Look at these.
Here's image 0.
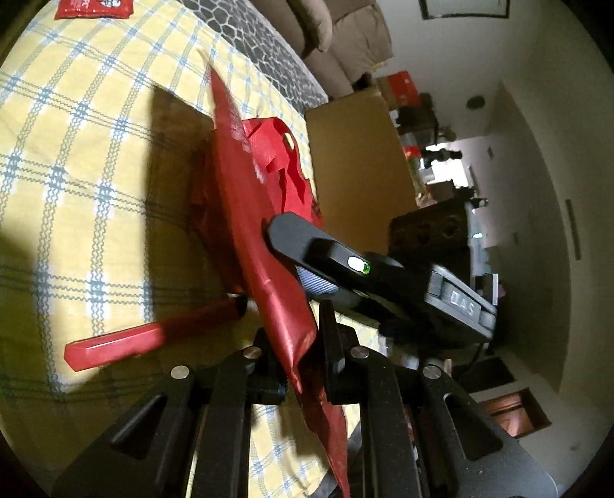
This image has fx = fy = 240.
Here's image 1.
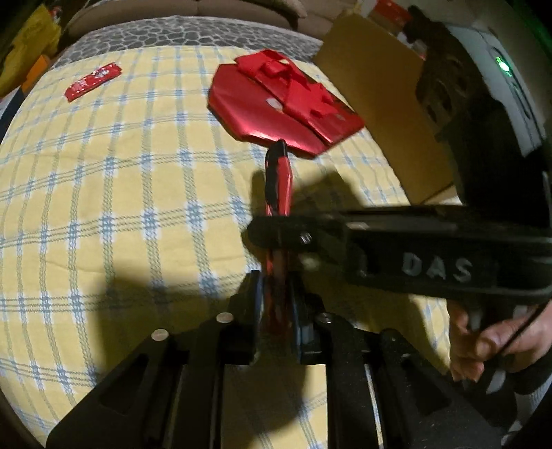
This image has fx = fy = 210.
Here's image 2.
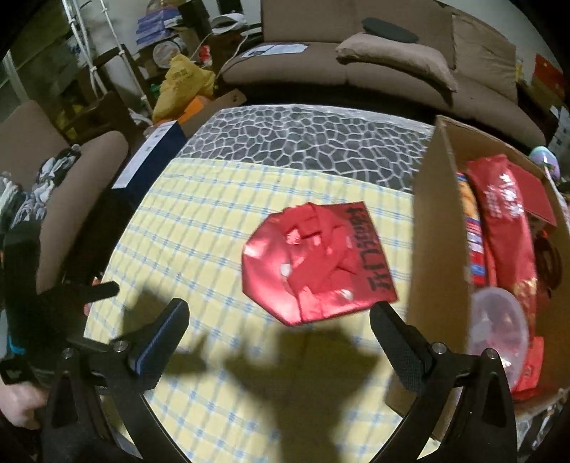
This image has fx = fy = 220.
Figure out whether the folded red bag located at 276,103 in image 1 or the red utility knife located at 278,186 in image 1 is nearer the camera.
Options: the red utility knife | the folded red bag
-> the red utility knife
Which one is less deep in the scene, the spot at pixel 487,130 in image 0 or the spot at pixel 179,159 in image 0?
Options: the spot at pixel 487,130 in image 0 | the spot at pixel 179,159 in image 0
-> the spot at pixel 179,159 in image 0
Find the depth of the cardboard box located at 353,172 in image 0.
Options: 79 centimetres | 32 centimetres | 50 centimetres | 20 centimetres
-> 32 centimetres
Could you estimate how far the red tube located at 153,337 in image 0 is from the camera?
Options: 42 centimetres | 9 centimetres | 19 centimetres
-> 9 centimetres
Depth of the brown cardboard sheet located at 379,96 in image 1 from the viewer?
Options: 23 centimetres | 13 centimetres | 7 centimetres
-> 23 centimetres
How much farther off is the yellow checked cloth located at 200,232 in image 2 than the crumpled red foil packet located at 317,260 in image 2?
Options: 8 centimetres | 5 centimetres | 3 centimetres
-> 8 centimetres
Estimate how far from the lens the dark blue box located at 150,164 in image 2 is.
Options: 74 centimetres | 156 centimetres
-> 74 centimetres
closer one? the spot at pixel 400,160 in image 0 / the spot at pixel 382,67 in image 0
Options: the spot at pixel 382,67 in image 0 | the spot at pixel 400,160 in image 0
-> the spot at pixel 400,160 in image 0
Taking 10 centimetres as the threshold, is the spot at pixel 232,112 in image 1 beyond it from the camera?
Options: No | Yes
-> Yes
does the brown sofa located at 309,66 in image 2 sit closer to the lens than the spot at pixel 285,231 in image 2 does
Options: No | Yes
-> No
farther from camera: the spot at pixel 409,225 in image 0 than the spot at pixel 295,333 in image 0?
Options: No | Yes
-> Yes
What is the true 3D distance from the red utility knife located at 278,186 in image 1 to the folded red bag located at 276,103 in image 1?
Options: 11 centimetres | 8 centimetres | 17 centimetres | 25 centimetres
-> 11 centimetres
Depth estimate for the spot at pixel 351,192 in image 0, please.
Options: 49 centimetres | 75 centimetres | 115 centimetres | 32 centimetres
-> 32 centimetres
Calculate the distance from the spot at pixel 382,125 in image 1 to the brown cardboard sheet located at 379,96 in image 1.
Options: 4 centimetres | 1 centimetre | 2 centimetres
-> 4 centimetres
